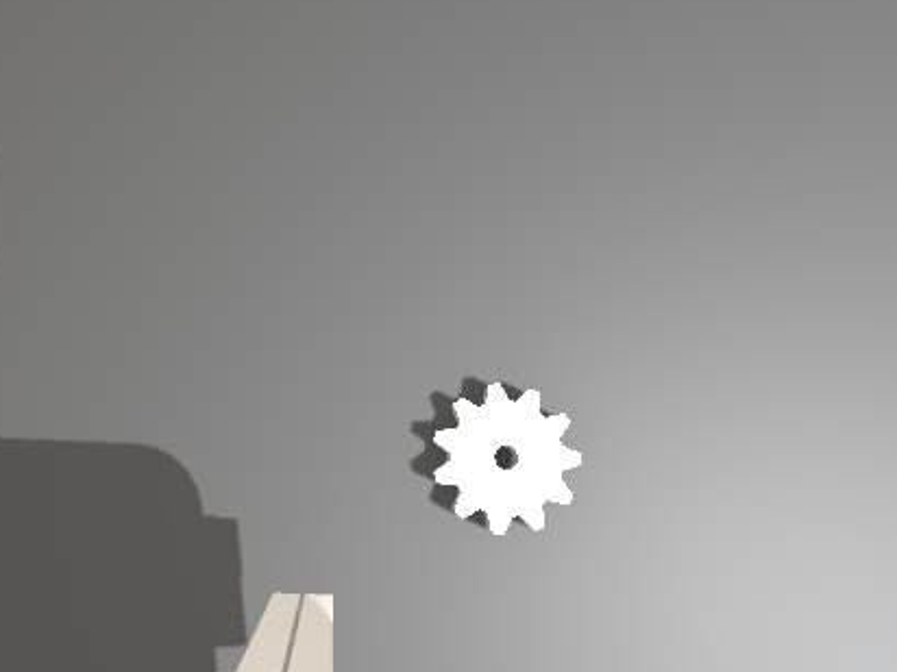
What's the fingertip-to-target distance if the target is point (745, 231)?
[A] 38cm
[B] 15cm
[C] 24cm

B

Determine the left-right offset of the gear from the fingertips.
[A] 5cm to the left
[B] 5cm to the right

B

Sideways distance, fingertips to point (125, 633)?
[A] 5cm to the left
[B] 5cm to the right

A

